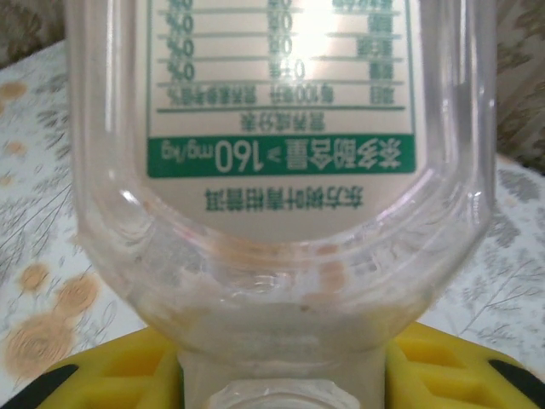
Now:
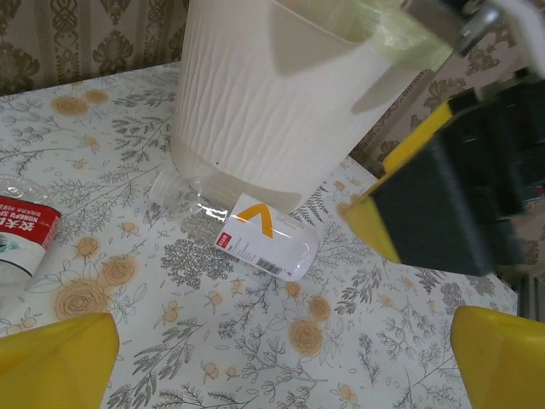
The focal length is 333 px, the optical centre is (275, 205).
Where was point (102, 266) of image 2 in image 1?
[57, 295]
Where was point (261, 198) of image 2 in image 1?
hidden
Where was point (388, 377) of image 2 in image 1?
hidden
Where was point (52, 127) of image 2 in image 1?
out of view
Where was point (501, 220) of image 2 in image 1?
moved
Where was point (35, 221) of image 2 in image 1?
out of view
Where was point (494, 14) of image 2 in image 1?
moved
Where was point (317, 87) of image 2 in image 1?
out of view
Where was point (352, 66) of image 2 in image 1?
out of view
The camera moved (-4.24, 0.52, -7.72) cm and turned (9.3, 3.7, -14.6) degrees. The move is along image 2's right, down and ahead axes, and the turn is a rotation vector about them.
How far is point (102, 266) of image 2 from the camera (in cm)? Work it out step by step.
Match in image 1: (57, 295)
Lens distortion: small
Corrected for the turn = (57, 295) rotated by (-9.3, -3.7, 14.6) degrees = (-11, 293)
Disparity in x = -11 - 102 = -113 px
Pixels from centre = -11 - 275 = -286 px
Depth = (focal length × move right - pixels from centre × move ahead) / disparity = (333 × (-4.24) - (-286) × (-7.72)) / (-113) = (-1411.92 - 2207.92) / (-113) = -3619.84 / (-113) = 32.0 cm
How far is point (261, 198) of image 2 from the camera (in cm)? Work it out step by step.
Match in image 1: hidden, so can't triangulate
Depth by eye ≈ 39.2 cm
